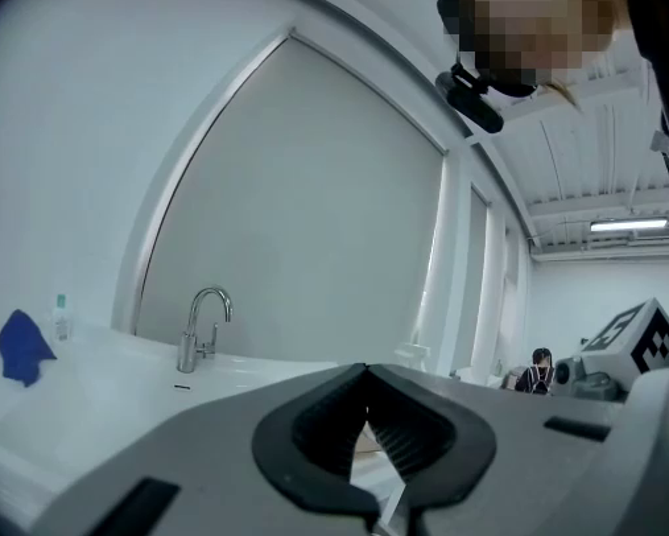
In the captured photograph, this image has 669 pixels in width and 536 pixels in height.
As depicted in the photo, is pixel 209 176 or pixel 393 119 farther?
pixel 393 119

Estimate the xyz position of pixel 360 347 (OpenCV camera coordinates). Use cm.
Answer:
(13.9, 44.6, 105.7)

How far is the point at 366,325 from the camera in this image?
3.526 ft

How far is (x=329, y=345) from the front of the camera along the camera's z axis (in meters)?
0.964

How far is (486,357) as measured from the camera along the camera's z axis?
5.278 ft

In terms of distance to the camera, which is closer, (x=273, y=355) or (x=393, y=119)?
(x=273, y=355)

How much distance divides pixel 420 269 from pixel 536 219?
2513 millimetres

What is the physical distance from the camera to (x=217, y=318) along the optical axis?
2.393 ft

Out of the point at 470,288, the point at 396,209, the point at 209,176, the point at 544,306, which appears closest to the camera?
the point at 209,176

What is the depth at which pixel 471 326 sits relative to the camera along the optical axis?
1.681 meters

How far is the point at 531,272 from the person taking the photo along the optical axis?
2.425 meters

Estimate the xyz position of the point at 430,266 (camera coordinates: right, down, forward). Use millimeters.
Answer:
(709, -17, 1364)

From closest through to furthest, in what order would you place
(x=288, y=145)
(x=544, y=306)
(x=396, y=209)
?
(x=288, y=145), (x=396, y=209), (x=544, y=306)

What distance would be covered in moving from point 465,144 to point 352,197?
1.372 meters

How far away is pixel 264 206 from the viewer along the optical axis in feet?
2.718

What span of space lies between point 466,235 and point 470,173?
0.636 m

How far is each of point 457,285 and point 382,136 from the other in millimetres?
1156

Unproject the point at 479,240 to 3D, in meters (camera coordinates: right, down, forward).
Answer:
(1.545, -0.303, 1.793)

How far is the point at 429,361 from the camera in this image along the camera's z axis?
118.8 centimetres

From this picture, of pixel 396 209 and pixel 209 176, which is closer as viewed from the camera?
pixel 209 176

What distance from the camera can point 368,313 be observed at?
108.4 centimetres

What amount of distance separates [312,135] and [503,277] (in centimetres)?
228.6

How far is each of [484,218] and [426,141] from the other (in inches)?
47.48
